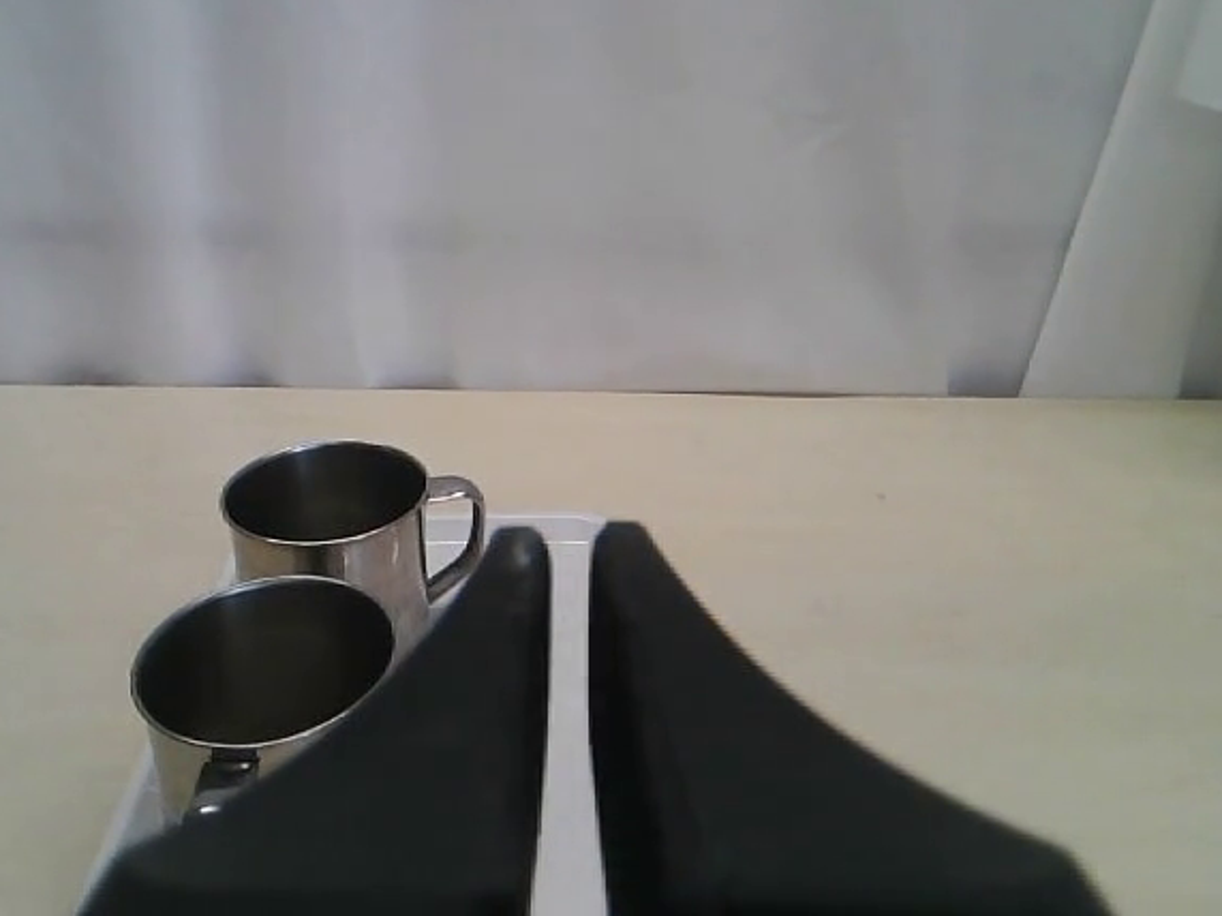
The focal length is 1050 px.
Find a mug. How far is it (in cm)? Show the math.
Pixel: (249, 670)
Edge pixels: (150, 743), (361, 593)
Apparent span = sqrt((361 - 150)^2 + (743 - 593)^2) = 259 px
Real span ≈ 8.7 cm
Distance = focal length * real span / apparent span = 1050 * 8.7 / 259 = 35.3 cm
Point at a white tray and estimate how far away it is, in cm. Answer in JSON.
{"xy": [568, 882], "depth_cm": 36.7}
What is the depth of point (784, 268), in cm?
70.5
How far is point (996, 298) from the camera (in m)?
0.719
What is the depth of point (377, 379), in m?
0.744
